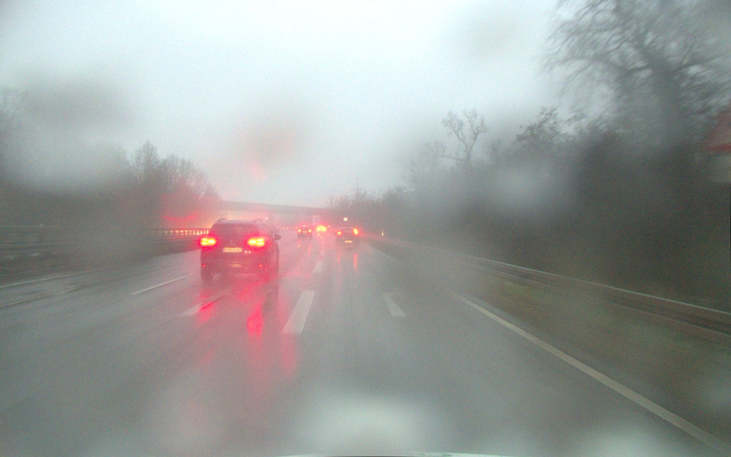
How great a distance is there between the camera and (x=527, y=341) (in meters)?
8.86

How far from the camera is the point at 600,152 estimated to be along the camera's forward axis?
6.83 m

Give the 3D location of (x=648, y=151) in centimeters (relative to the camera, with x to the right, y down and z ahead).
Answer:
(303, -76, 671)

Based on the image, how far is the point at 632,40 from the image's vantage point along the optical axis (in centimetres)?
677

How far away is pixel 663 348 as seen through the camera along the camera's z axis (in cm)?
819

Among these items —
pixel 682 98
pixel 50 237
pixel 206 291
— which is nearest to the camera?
pixel 682 98

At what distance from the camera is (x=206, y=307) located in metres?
14.9

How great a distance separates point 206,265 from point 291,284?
6.98 ft

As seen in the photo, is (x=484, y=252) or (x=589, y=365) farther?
(x=484, y=252)

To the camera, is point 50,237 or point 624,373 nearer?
point 624,373

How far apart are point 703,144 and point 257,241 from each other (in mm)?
10875

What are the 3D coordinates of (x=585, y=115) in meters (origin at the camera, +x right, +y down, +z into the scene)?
(2.37, -1.15, 6.81)

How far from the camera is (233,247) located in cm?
1516

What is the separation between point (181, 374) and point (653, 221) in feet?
17.4

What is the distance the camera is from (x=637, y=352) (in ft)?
24.6

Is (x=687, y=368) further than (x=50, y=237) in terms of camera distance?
No

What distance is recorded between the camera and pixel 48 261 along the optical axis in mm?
20842

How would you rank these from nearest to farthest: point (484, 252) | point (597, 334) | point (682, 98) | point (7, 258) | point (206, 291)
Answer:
point (682, 98) < point (597, 334) < point (206, 291) < point (7, 258) < point (484, 252)

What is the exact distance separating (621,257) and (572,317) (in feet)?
11.6

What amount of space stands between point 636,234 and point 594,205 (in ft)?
1.78

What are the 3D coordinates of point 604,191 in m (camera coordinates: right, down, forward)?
(2.61, -0.35, 6.86)

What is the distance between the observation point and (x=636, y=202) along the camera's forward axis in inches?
269

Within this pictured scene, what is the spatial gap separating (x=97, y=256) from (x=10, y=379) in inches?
732
